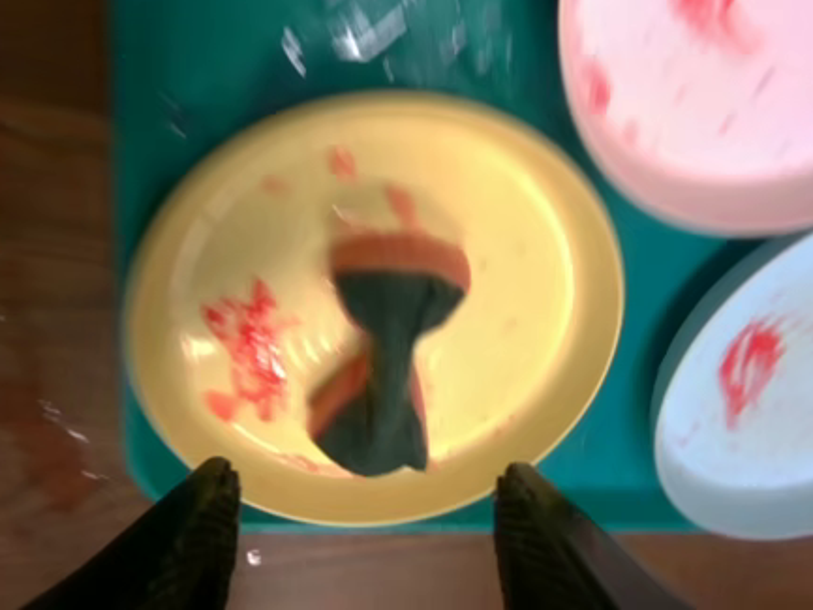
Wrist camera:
(1) From the tray at (209, 0), which vertical direction in the image leads to the yellow-green plate at (230, 274)? Say up or down.
Solution: down
(2) Horizontal centring check: should the yellow-green plate at (230, 274) move left or right, with the camera held still?
Solution: right
(3) Assess: is the yellow-green plate at (230, 274) narrow enough for a finger spread of 10 centimeters?
Solution: no
(4) Tell me which way the tray at (209, 0) should move sideways to be centred in the frame.
Solution: right
